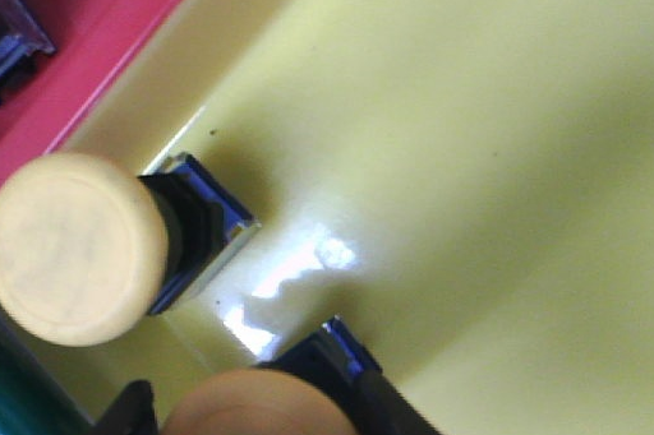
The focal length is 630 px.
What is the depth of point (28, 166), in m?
0.12
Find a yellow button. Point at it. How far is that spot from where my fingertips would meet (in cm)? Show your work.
Where the fingertips would meet: at (264, 428), depth ≈ 11.7 cm
Yellow button: at (74, 235), depth ≈ 12.1 cm
Forward = object depth − fingertip depth = 12.1 − 11.7 = 0.4 cm
Right of the fingertips ≈ -3.6 cm
Down from the fingertips ≈ -3.6 cm
Distance = √(forward² + right² + down²) = √(0.4² + (-3.6)² + (-3.6)²) = 5.1 cm
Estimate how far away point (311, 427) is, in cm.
9.6
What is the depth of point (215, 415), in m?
0.10
